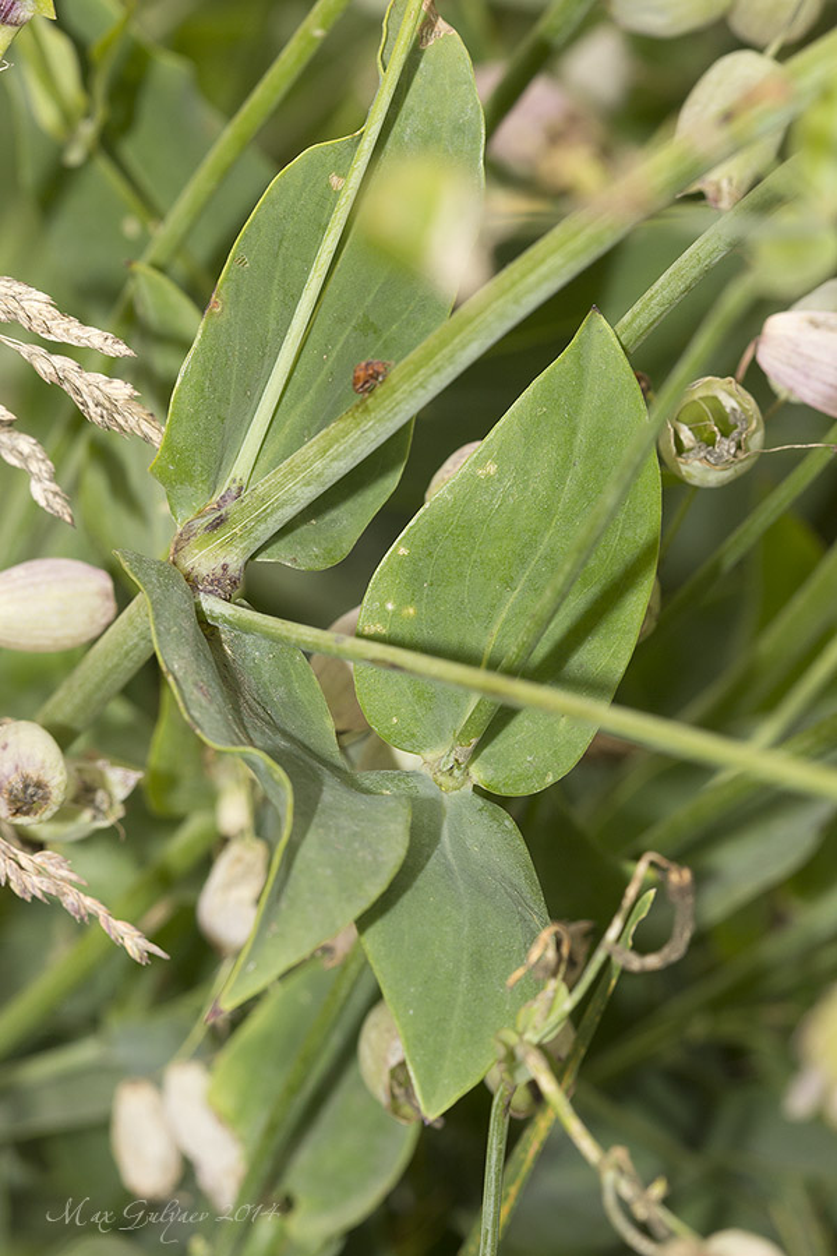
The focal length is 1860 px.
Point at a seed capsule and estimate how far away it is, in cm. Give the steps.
Location: (387, 1065)
Edge pixels: (373, 1008), (405, 1124)
Size in the image = √((405 - 373)² + (1124 - 1008)²) = 120 px
Physical size ≈ 1.4 cm
Distance from the camera = focal length × physical size / size in the image = 1860 × 1.4 / 120 = 21.7 cm
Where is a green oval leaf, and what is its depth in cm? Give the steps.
Location: (511, 571)
Edge pixels: (444, 755), (611, 332)
Size in the image = √((611 - 444)² + (755 - 332)²) = 455 px
Physical size ≈ 4.7 cm
Distance from the camera = focal length × physical size / size in the image = 1860 × 4.7 / 455 = 19.2 cm
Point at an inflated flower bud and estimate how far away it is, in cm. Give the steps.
Location: (719, 108)
Edge pixels: (723, 208), (741, 49)
Size in the image = √((741 - 723)² + (208 - 49)²) = 160 px
Physical size ≈ 1.9 cm
Distance from the camera = focal length × physical size / size in the image = 1860 × 1.9 / 160 = 22.1 cm
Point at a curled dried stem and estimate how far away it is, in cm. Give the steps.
Location: (681, 916)
Edge pixels: (636, 972), (674, 864)
Size in the image = √((674 - 636)² + (972 - 864)²) = 114 px
Physical size ≈ 1.2 cm
Distance from the camera = focal length × physical size / size in the image = 1860 × 1.2 / 114 = 19.6 cm
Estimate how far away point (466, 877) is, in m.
0.19
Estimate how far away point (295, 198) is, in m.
0.20
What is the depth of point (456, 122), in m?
0.20
